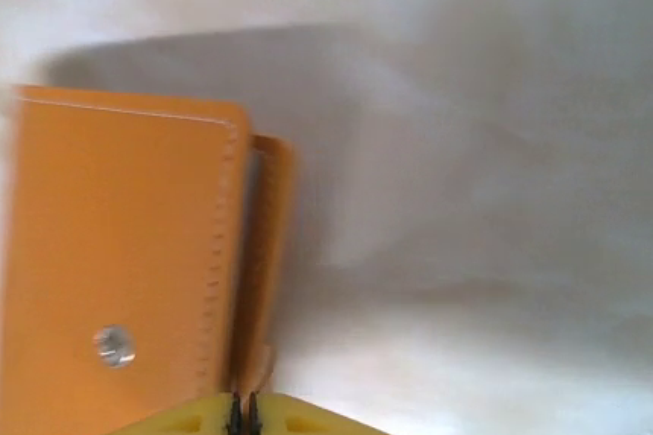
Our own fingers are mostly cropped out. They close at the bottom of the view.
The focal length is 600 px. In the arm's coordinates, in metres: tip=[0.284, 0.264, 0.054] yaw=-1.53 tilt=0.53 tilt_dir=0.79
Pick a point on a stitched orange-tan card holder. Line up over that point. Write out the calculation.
Stitched orange-tan card holder: at (146, 227)
Spot straight below the gripper: (319, 337)
Offset right in the image ≈ -0.027 m
Offset up in the image ≈ 0.028 m
Image right, in the arm's axes = (cos(yaw), sin(yaw)) = (cos(-1.53), sin(-1.53)) = (0.041, -0.999)
Image up, in the arm's axes = (-sin(yaw), cos(yaw)) = (0.999, 0.041)
Move = offset right · image right + offset up · image up = -0.027 · (0.041, -0.999) + 0.028 · (0.999, 0.041) = (0.027, 0.028) m
Goal = tip + move = (0.284, 0.264) + (0.027, 0.028) = (0.311, 0.292) m
Distance to move = √(0.027² + 0.028²) = 0.039 m
Already lined up (within 0.02 m)? 0.039 ≥ 0.02, so no
